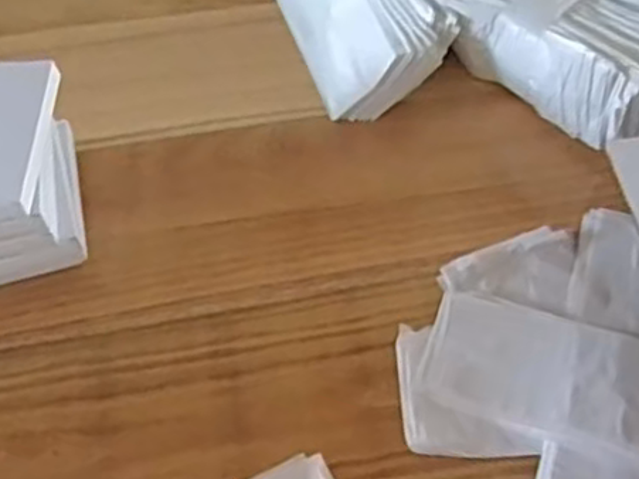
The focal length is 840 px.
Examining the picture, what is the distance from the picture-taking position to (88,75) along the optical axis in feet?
2.398

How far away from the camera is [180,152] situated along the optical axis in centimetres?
69.1

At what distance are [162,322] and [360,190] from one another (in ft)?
0.615

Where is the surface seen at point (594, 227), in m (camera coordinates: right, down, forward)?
(0.205, -0.009, 0.638)

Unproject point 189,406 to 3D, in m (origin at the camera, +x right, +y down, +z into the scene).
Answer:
(-0.091, 0.115, 0.574)

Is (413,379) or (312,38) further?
(312,38)

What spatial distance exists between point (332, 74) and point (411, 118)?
0.079 metres

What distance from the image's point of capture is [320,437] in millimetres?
565

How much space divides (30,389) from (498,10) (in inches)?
17.87

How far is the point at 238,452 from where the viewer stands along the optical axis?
559 millimetres

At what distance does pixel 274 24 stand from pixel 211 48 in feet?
0.202

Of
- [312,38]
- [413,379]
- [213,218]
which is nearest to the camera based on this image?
[413,379]

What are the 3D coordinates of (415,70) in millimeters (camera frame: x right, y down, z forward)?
(77, -138, 683)

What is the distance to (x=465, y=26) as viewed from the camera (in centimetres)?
67.9

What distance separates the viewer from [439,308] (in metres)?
0.599

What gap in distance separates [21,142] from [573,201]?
1.344 feet

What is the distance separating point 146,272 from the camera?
635 millimetres

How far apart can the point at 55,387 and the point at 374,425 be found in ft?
0.734

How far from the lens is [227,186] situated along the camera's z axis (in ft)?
2.202

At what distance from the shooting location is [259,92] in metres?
0.731

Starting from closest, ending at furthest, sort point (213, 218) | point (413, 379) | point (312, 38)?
point (413, 379)
point (213, 218)
point (312, 38)

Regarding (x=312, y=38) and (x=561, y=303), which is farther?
(x=312, y=38)
